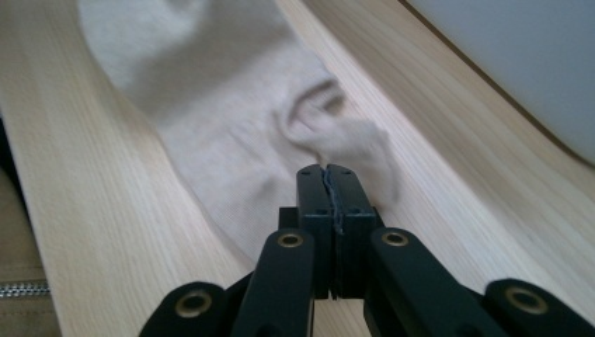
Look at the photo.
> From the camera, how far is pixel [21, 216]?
15.3 cm.
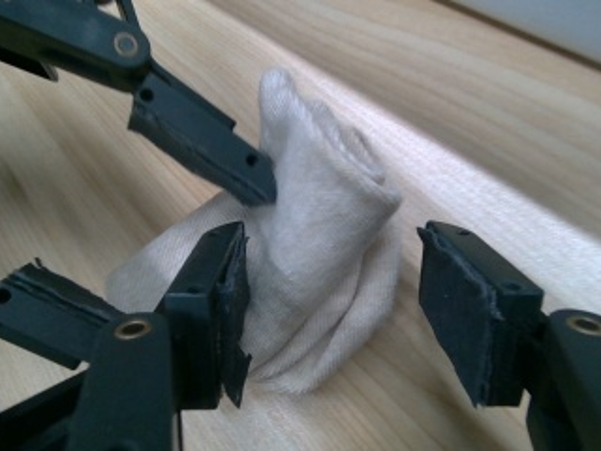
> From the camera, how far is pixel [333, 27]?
15.6 cm.
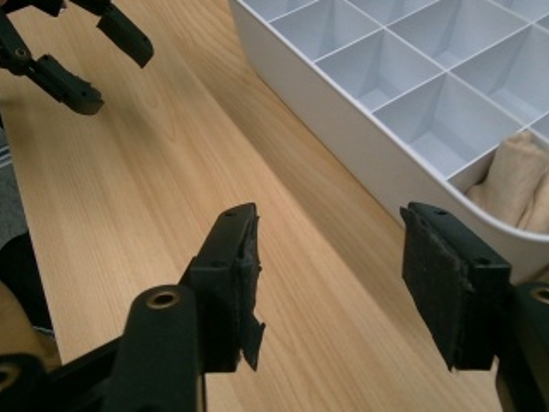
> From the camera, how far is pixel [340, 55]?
25.9 cm.
